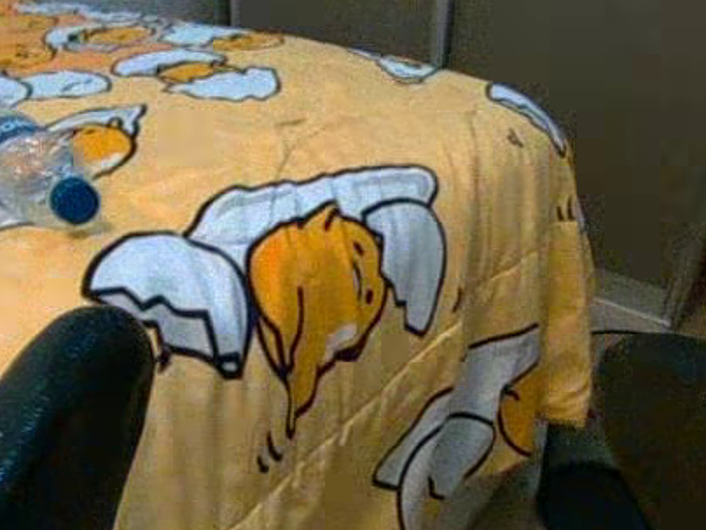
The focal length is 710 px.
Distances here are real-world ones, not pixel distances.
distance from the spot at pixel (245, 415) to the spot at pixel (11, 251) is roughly 17.6 cm
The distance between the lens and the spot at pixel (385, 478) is 59.4 cm.
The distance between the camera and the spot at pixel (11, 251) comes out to 42.9 cm.
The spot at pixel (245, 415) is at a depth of 44.5 cm.
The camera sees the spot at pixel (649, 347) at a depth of 9.2 cm.
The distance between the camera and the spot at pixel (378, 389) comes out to 56.0 cm.
